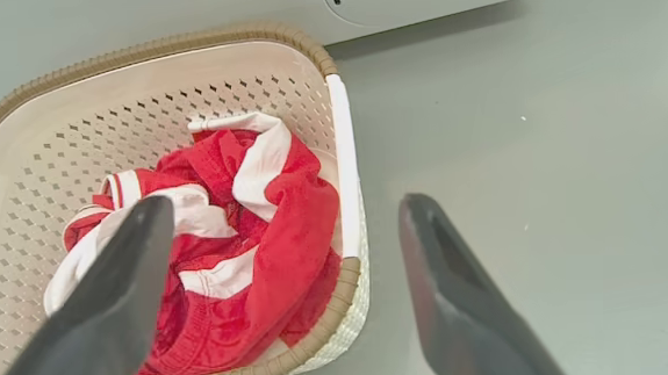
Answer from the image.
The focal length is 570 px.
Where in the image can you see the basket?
<109, 130>
